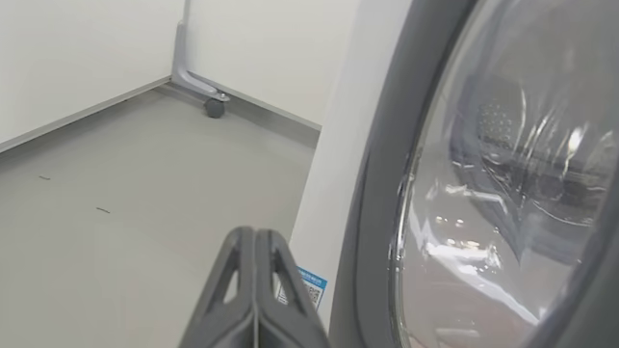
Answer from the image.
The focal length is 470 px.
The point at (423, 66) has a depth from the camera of 434 mm.
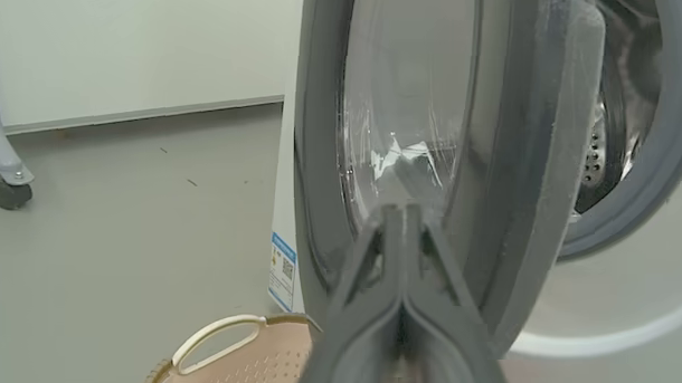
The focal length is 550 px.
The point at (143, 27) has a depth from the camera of 1076 mm.
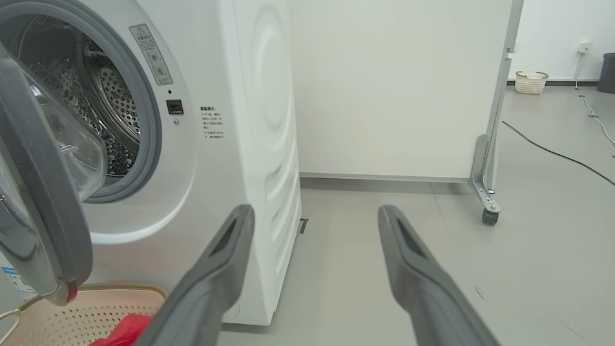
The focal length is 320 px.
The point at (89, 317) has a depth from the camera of 523 mm.
